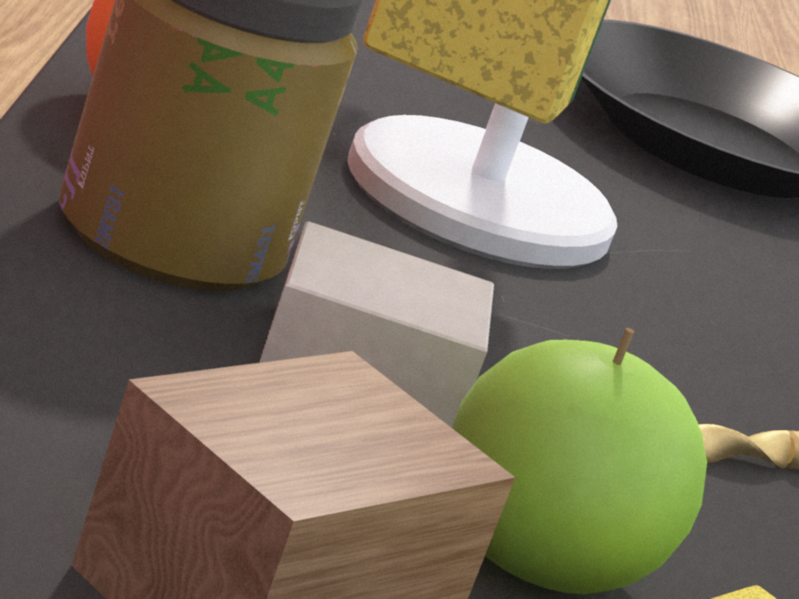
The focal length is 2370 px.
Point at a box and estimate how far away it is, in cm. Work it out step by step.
Pixel: (385, 316)
Endpoints: (282, 291), (484, 359)
Size in the image = √((484 - 282)² + (359 - 291)²) = 213 px
True size ≈ 6.4 cm
Distance from the camera = focal length · true size / size in the image = 2370 · 6.4 / 213 = 71.2 cm
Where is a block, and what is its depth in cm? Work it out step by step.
Pixel: (287, 489)
Endpoints: (99, 474), (511, 474)
Size in the image = 511 - 99 = 412 px
True size ≈ 10.1 cm
Distance from the camera = focal length · true size / size in the image = 2370 · 10.1 / 412 = 58.1 cm
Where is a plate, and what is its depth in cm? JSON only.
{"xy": [700, 105], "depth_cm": 111.5}
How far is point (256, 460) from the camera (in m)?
0.55
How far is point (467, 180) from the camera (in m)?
0.89
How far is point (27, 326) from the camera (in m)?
0.70
